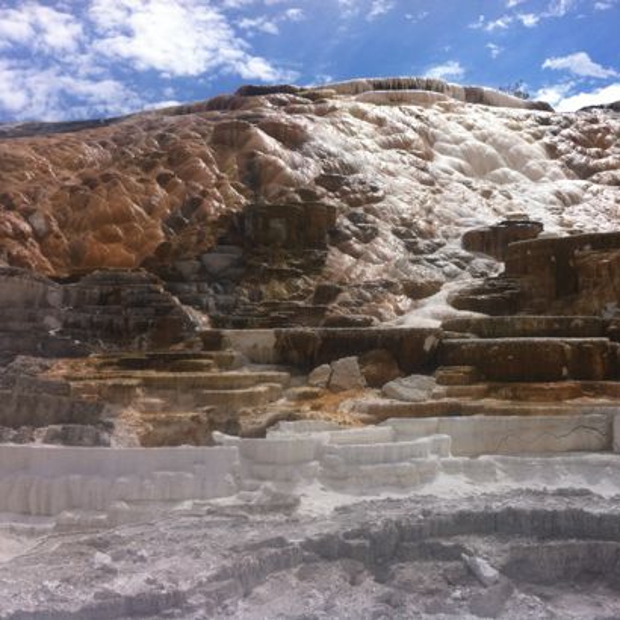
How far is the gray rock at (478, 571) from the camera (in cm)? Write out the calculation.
Endpoints: (462, 553), (495, 583)
True span ~ 34.0 cm
Span in pixels = sqrt((495 - 462)**2 + (583 - 553)**2) = 45 px
Focal length ~ 770 px
Depth = focal length * true span / span in pixels = 770 * 34.0 / 45 = 581.8 cm
